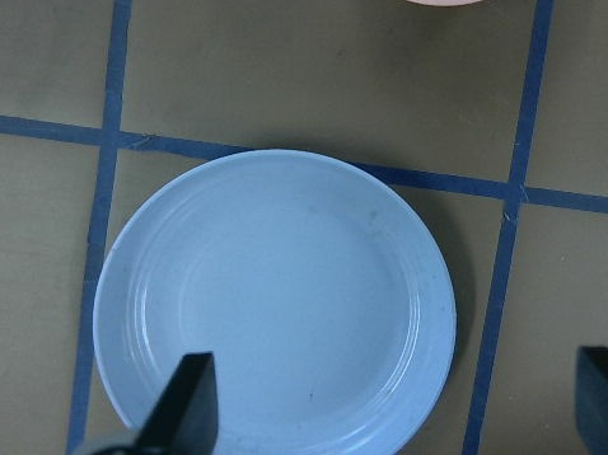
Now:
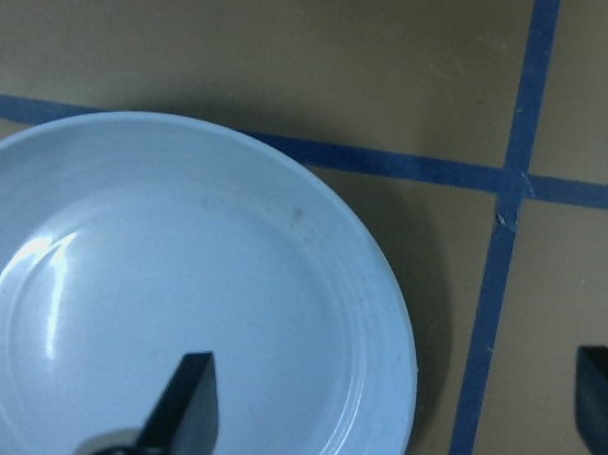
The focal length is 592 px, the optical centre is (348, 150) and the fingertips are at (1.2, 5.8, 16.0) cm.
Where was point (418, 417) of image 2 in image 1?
[456, 351]
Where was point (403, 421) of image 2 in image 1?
[446, 354]
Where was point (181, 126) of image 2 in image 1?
[301, 158]
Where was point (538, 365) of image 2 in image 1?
[535, 316]
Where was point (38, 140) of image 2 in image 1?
[209, 170]
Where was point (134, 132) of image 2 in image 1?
[272, 163]
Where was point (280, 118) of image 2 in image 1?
[360, 152]
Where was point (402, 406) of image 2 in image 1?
[445, 342]
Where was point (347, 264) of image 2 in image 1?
[408, 248]
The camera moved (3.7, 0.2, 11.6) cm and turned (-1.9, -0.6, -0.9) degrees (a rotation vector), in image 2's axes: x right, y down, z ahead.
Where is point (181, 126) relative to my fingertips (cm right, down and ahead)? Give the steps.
Same point in image 1: (301, 158)
Lens distortion: small
Without the rotation = (301, 158) rotated by (1.9, 0.6, 0.9) degrees = (307, 138)
Parallax in x = 307 − 181 = 126 px
Pixels from centre = 307 − 348 = -41 px
Depth = (focal length × move right − pixels from centre × move ahead) / parallax = (592 × 3.7 − (-41) × 11.6) / 126 = (2190.4 − (-475.6)) / 126 = 2666 / 126 = 21.2 cm
Right of the camera = (x − centre x) × depth / focal length = (181 − 348) × 21.2 / 592 = -6.0 cm
Down from the camera = (y − centre y) × depth / focal length = (126 − 150) × 21.2 / 592 = -0.9 cm
Offset = (right, down, depth) − fingertips = (-6.0, -0.9, 21.2) − (1.2, 5.8, 16.0) = (-7.2, -6.7, 5.2) cm
Between the fingers? no
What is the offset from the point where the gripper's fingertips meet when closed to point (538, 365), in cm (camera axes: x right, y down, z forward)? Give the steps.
Same point in image 1: (535, 316)
Lens distortion: small
Without the rotation = (535, 316) rotated by (1.9, 0.6, 0.9) degrees = (538, 298)
Parallax in y = 298 − 365 = -67 px
Pixels from centre = 298 − 150 = 148 px
Depth = (focal length × move down − pixels from centre × move ahead) / parallax = (592 × 0.2 − 148 × 11.6) / (-67) = (118.4 − 1716.8) / (-67) = -1598.4 / (-67) = 23.9 cm
Right of the camera = (x − centre x) × depth / focal length = (538 − 348) × 23.9 / 592 = 7.7 cm
Down from the camera = (y − centre y) × depth / focal length = (365 − 150) × 23.9 / 592 = 8.7 cm
Offset = (right, down, depth) − fingertips = (7.7, 8.7, 23.9) − (1.2, 5.8, 16.0) = (6.5, 2.9, 7.9) cm
Between the fingers? no
